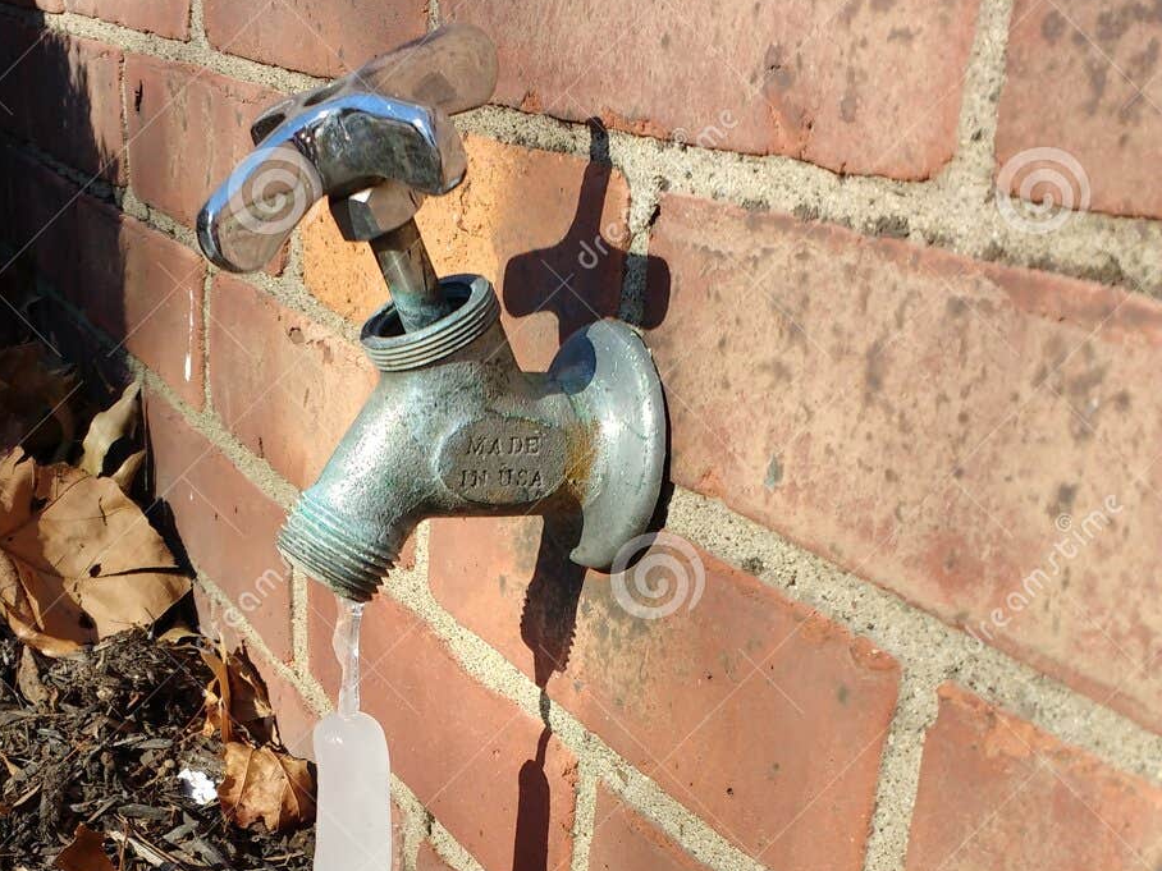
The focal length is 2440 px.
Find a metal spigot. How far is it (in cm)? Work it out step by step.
Position in the image: (438, 337)
Opposite edges: (321, 90), (576, 560)
Span in pixels = sqrt((576 - 321)**2 + (560 - 90)**2) = 535 px
Real span ~ 15.2 cm
Depth = focal length * real span / span in pixels = 2440 * 15.2 / 535 = 69.3 cm
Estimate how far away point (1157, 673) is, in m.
0.555
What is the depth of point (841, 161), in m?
0.613
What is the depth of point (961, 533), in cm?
59.8
